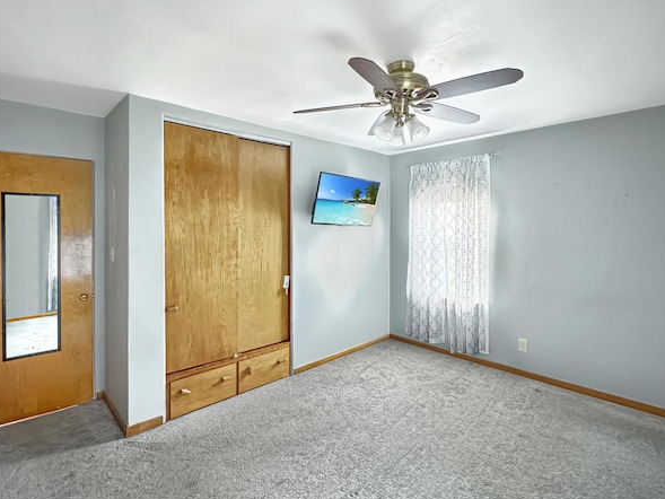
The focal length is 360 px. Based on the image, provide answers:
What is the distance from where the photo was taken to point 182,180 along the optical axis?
282 centimetres

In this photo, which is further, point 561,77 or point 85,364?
point 85,364

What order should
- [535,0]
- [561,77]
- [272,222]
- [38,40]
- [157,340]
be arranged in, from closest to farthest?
[535,0] → [38,40] → [561,77] → [157,340] → [272,222]

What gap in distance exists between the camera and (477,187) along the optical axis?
12.2 ft

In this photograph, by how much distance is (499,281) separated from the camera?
3.66m

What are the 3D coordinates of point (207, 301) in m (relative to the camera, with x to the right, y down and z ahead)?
(-1.05, 0.45, 3.01)

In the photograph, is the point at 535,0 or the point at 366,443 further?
the point at 366,443

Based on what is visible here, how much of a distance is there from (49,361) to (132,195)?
5.11 ft

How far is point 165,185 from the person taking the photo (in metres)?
2.74

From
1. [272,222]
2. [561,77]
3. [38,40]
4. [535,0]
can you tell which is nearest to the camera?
[535,0]

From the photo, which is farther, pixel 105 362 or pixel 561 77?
pixel 105 362

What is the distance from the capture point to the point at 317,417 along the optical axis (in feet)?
9.08

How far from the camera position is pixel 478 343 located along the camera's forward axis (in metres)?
3.81

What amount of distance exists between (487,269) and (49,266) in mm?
3993

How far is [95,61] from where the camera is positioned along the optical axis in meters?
2.04

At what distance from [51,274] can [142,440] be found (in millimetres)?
1529

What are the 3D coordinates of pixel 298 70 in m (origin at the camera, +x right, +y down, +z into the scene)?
(-0.20, -1.07, 2.15)

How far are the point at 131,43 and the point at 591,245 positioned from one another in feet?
12.0

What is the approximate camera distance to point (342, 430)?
2578mm

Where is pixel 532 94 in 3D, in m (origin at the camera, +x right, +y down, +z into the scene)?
(1.41, -1.10, 2.51)

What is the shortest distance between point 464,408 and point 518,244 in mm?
1675

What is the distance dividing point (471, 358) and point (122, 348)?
3.35 m

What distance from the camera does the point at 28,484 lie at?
202 centimetres
